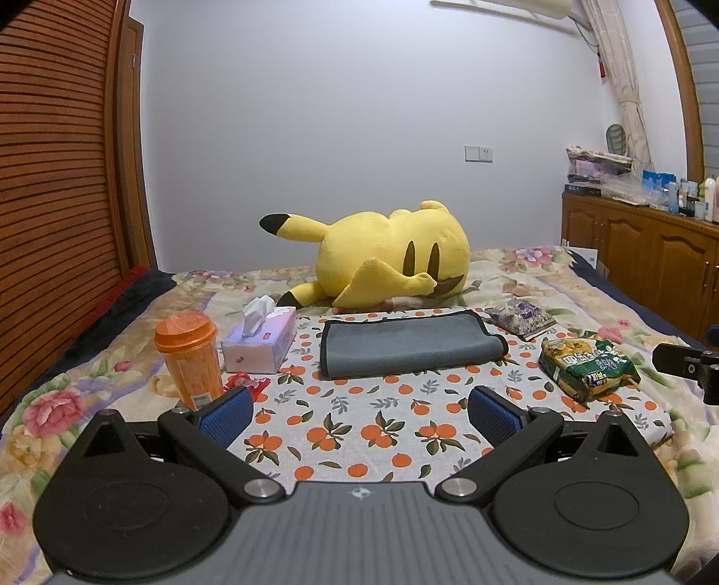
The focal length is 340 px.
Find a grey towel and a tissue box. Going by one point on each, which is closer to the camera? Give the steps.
Grey towel: pixel (415, 344), depth ≈ 56.1 cm
Tissue box: pixel (258, 354), depth ≈ 50.6 cm
Depths: 50.6 < 56.1
Closer: tissue box
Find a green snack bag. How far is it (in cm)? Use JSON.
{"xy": [588, 368], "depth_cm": 39.9}
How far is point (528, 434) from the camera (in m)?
0.076
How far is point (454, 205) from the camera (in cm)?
181.8
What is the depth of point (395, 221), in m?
0.834
